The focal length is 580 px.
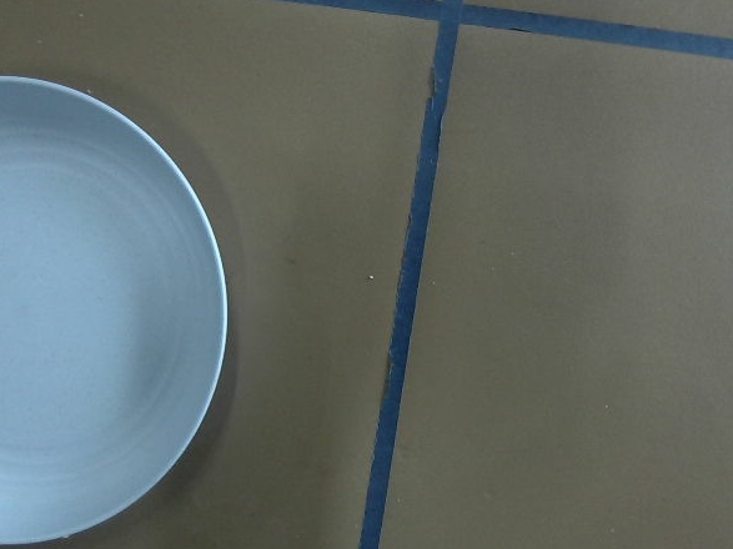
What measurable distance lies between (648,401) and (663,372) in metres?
0.017

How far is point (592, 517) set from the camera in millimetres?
295

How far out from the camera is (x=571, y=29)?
288mm

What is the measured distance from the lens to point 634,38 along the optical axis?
0.287 metres

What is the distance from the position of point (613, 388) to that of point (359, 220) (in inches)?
6.16

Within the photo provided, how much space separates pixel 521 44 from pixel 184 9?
0.173 meters

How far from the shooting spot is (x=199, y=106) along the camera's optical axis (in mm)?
298

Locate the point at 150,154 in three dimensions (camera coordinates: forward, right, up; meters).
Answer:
(0.285, -0.106, 0.059)

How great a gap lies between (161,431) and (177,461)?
25 mm

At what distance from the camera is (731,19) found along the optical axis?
0.934ft

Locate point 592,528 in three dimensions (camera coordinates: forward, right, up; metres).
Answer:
(0.296, 0.117, -0.131)

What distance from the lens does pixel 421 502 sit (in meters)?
0.299

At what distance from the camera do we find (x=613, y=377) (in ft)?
0.961

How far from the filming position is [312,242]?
0.977 feet

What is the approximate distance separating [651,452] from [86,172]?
32.1cm

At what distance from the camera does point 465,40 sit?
0.955 feet

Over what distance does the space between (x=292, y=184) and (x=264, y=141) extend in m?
0.026

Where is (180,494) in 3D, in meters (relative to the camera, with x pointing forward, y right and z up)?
(0.303, -0.098, -0.116)
